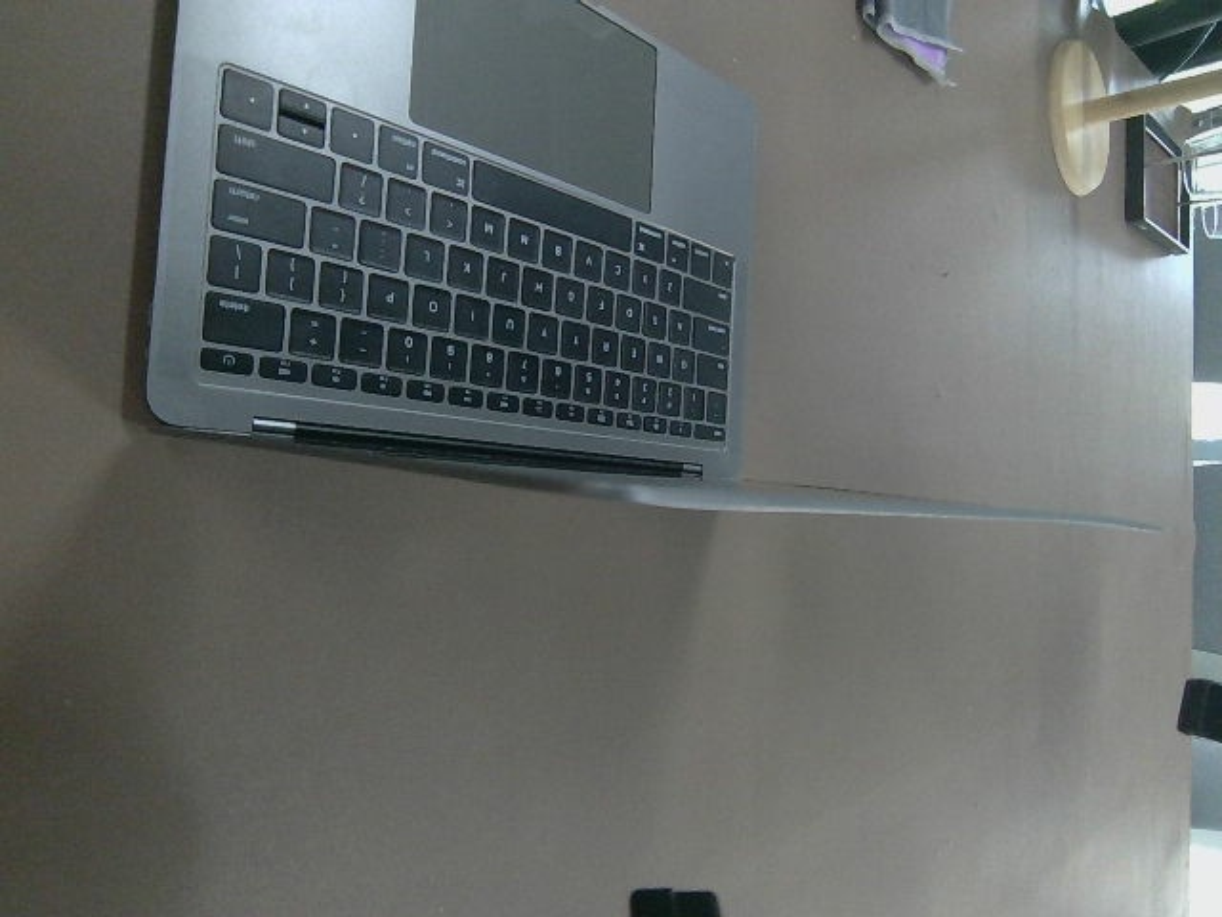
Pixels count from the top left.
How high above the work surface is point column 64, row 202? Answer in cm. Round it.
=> 0 cm
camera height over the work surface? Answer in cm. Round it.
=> 31 cm
